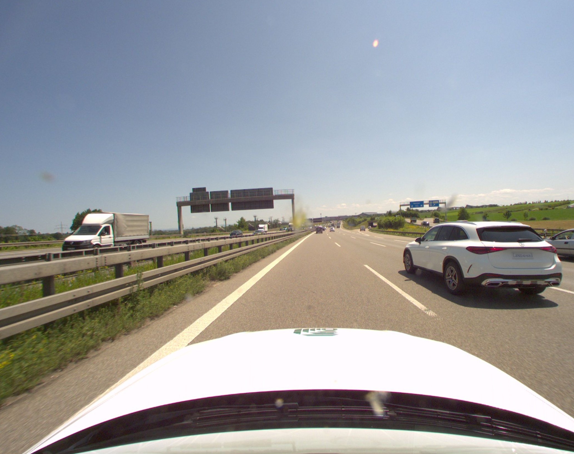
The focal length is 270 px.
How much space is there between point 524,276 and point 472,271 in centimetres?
115

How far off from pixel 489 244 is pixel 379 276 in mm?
3875

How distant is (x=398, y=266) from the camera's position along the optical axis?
10.2 m

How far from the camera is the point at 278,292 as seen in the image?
6.58 meters

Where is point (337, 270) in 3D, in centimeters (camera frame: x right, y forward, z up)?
(187, 964, -157)

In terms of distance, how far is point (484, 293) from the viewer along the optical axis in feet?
15.4

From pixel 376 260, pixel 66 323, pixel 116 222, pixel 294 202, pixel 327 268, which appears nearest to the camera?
pixel 66 323

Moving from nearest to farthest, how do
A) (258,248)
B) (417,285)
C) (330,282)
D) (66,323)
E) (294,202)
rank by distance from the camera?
(66,323), (417,285), (330,282), (258,248), (294,202)

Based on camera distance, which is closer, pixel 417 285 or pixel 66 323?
pixel 66 323

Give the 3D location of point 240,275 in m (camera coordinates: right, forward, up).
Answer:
(-1.51, 9.18, -1.59)

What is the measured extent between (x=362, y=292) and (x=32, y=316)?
555 cm

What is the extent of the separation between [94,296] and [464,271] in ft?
21.6

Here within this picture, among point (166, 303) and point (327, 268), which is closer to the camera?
point (166, 303)

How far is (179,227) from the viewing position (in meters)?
58.2

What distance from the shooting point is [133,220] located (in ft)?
81.1

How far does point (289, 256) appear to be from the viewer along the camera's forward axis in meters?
15.1

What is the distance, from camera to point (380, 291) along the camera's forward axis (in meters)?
6.33

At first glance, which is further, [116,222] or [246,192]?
[246,192]

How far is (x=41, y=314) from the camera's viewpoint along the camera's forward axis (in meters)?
3.58

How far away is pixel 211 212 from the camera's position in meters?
58.4

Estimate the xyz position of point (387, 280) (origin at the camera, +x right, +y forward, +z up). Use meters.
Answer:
(2.97, 7.63, -1.54)

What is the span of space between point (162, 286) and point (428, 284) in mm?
6552

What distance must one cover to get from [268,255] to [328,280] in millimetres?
7704
